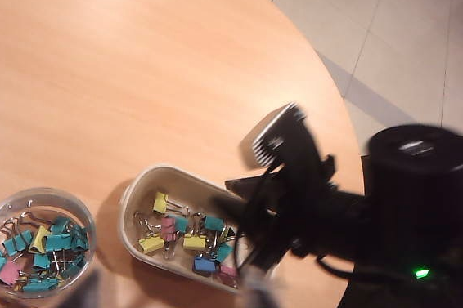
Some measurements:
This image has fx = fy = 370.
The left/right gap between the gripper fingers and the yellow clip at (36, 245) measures 6 inches to the left.
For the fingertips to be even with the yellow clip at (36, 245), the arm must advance 8 inches.
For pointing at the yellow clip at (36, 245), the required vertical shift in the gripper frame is down.
